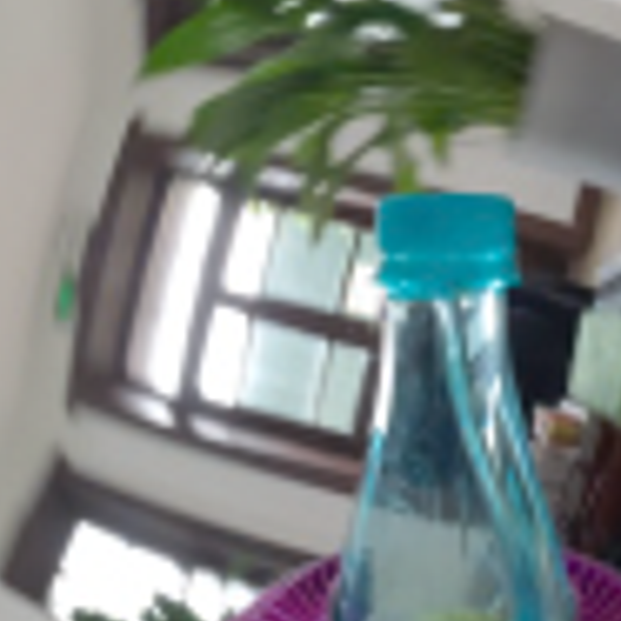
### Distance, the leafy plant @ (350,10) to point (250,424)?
Approximately 3.60 m

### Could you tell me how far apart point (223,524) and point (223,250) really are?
Approximately 1.80 m

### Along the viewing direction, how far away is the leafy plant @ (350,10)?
Approximately 0.52 m

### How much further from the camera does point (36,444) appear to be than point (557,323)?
Approximately 2.90 m

